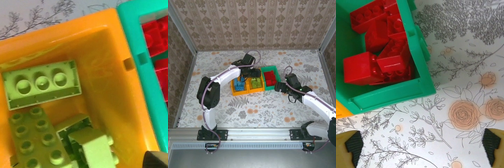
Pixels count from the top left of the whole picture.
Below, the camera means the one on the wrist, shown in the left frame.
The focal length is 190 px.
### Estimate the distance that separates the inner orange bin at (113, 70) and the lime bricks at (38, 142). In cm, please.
7cm

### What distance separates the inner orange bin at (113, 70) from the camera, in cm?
12cm

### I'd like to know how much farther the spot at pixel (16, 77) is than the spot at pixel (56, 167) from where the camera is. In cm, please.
4cm

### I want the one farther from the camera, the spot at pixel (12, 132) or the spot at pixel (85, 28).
The spot at pixel (12, 132)

